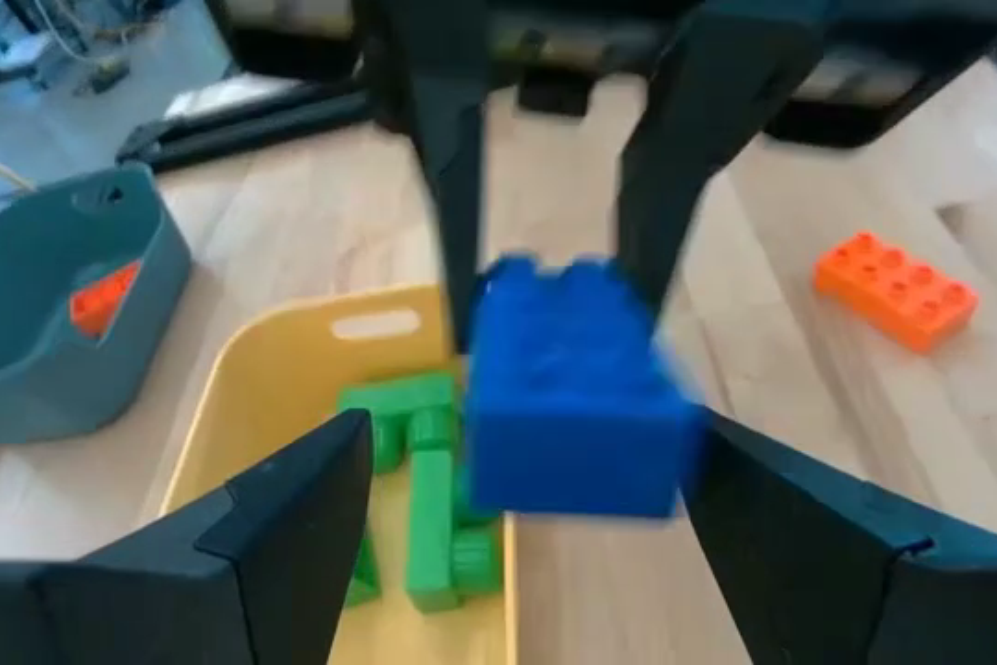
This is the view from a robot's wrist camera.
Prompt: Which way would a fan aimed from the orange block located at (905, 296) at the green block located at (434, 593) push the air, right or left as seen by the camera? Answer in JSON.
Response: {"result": "left"}

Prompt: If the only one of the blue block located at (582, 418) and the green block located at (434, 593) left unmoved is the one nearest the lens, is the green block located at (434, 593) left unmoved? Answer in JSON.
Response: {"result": "no"}

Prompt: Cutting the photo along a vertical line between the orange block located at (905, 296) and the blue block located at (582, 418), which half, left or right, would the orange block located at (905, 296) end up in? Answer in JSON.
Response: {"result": "right"}

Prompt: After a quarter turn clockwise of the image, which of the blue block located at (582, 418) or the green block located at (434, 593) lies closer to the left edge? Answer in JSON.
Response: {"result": "the green block"}

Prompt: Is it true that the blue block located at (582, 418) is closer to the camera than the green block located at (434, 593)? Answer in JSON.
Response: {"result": "yes"}

